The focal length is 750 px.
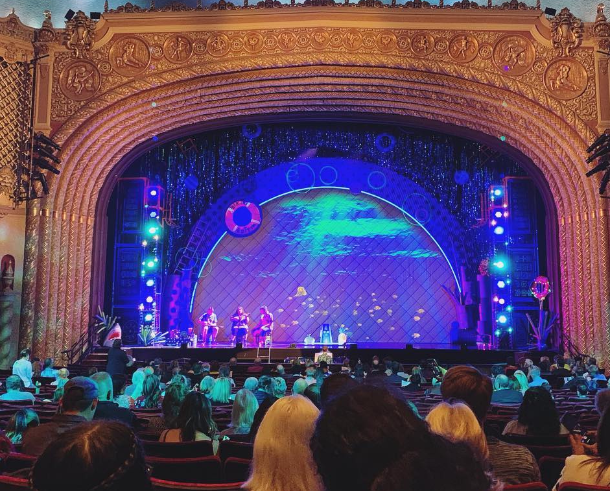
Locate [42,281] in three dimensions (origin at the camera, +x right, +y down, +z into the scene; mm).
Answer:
(-6810, 929, 19680)

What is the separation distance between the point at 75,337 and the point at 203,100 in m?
7.25

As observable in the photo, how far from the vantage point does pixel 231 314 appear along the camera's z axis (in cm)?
2330

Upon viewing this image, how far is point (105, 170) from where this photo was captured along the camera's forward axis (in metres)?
21.1

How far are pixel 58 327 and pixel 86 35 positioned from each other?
25.6 ft

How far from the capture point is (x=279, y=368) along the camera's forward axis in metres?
13.1

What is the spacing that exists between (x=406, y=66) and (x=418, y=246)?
6065mm

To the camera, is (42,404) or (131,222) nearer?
(42,404)

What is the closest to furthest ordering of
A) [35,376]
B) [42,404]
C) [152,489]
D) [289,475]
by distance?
[152,489] → [289,475] → [42,404] → [35,376]

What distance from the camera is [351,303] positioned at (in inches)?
908

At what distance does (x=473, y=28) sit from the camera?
64.2ft

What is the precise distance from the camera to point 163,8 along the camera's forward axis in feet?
64.8

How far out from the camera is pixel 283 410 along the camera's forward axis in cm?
289

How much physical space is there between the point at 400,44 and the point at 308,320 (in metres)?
8.76

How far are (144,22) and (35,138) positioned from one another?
4.21 m

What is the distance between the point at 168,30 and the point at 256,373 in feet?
31.3

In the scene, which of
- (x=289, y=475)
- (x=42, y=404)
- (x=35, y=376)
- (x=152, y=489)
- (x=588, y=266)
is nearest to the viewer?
(x=152, y=489)

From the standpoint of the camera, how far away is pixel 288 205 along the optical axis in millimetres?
23560

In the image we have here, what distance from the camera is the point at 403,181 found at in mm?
22754

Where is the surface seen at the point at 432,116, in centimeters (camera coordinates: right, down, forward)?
(358, -363, 2084)

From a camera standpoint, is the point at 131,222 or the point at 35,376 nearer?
the point at 35,376

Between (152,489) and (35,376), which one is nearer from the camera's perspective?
(152,489)

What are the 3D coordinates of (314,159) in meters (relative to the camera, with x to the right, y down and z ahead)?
(0.28, -2.65, 23.02)
